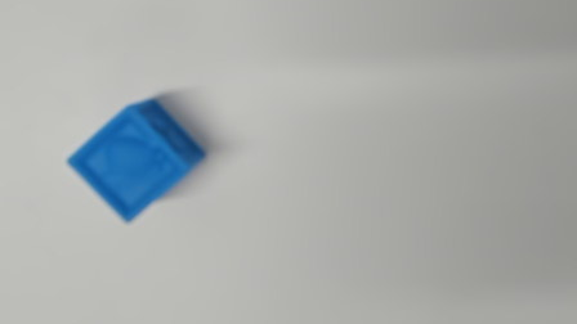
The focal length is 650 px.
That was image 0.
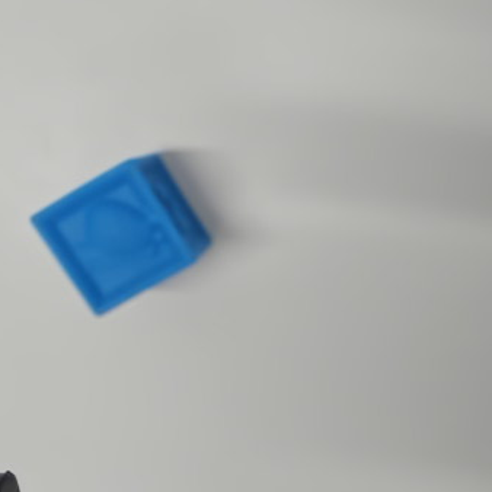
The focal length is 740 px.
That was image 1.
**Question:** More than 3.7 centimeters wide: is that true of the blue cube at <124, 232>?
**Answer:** Yes

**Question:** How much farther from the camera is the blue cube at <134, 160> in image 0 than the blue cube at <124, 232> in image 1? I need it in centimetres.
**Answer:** 6.7 centimeters

